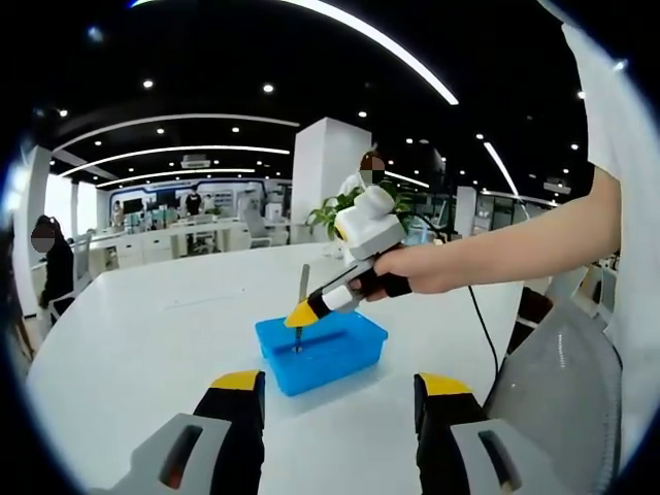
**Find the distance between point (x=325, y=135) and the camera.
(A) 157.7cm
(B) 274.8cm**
B

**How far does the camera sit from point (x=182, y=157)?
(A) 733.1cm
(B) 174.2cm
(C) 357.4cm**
C

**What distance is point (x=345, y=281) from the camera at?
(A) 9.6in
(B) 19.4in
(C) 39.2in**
A

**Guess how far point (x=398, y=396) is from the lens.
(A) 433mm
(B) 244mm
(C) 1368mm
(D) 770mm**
B

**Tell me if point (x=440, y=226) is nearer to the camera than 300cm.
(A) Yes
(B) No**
A

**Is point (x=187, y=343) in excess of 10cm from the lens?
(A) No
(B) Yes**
B

